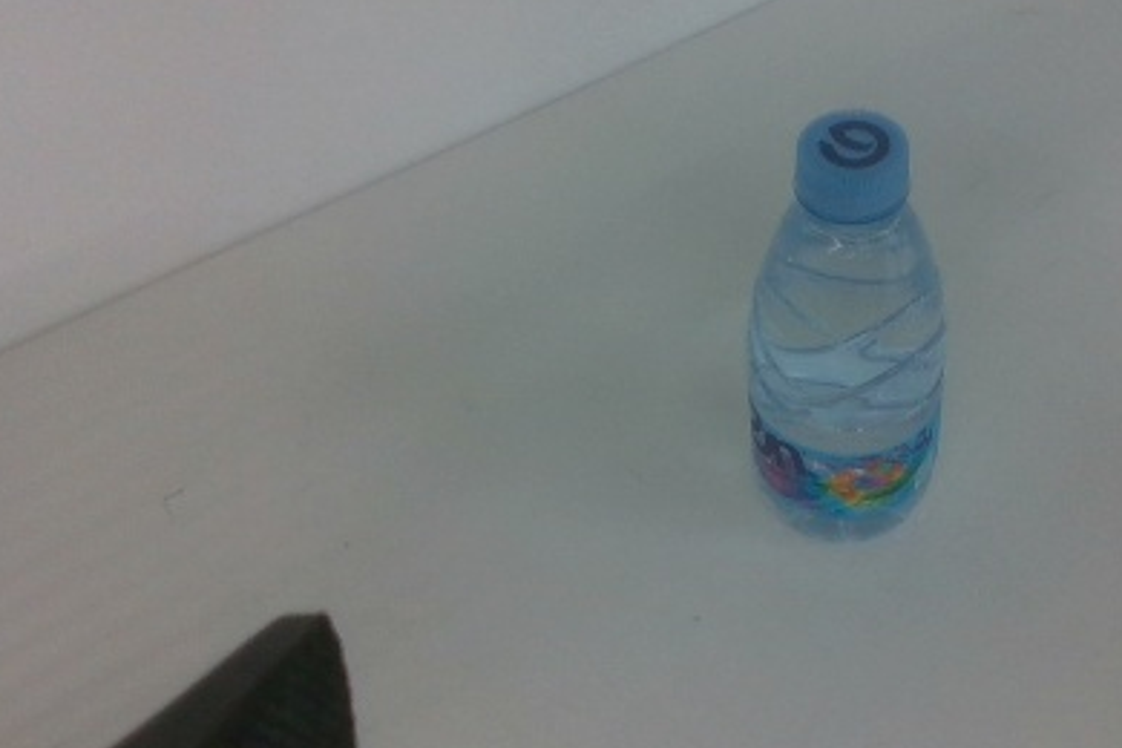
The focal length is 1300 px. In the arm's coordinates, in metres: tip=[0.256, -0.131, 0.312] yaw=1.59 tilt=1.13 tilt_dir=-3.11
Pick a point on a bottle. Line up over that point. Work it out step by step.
Bottle: at (847, 320)
Where the gripper would land: below the picture
Offset right in the picture ~ 0.029 m
Offset up in the picture ~ 0.209 m
Picture right, in the arm's axes = (cos(yaw), sin(yaw)) = (cos(1.59), sin(1.59)) = (-0.019, 1.000)
Picture up, in the arm's axes = (-sin(yaw), cos(yaw)) = (-1.000, -0.019)
Move = offset right * picture right + offset up * picture up = 0.029 * (-0.019, 1.000) + 0.209 * (-1.000, -0.019) = (-0.210, 0.025) m
Target = tip + move = (0.256, -0.131) + (-0.210, 0.025) = (0.046, -0.106) m
Length of the move = sqrt((-0.210)**2 + 0.025**2) = 0.211 m
Lined up already (within 0.02 m)? 0.211 >= 0.02, so no
